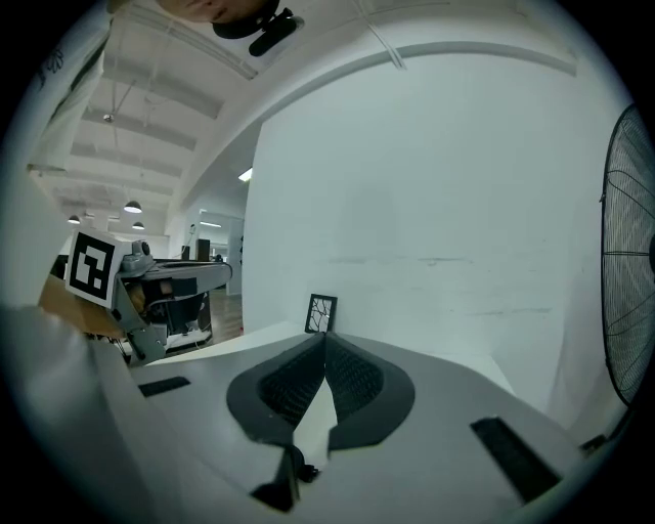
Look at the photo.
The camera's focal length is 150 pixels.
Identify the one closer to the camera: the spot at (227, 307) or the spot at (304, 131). spot at (304, 131)
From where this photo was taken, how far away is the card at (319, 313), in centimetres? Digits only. 56.4
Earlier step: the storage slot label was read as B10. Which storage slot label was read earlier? The storage slot label was B10.
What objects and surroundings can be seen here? A fisheye view shows dark gripper fingers over a pale surface, with a white wall behind, a black wire fan on the right, and a black-and-white square marker and office area on the left.
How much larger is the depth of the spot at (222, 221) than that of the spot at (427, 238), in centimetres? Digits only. 364.4
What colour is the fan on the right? Black
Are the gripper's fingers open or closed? Closed or nearly closed at the tips
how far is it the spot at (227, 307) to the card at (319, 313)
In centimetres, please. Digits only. 359.5
